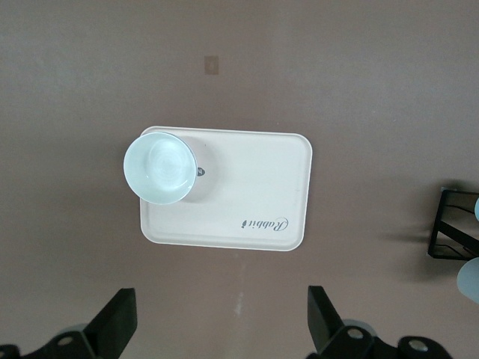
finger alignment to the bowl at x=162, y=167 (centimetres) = left 13.1, up 5.9
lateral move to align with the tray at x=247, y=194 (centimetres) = right 2.0
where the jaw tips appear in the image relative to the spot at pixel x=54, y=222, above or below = below
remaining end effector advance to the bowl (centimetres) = 35.3
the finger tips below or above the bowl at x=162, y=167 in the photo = below
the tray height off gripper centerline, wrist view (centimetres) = up 0.9
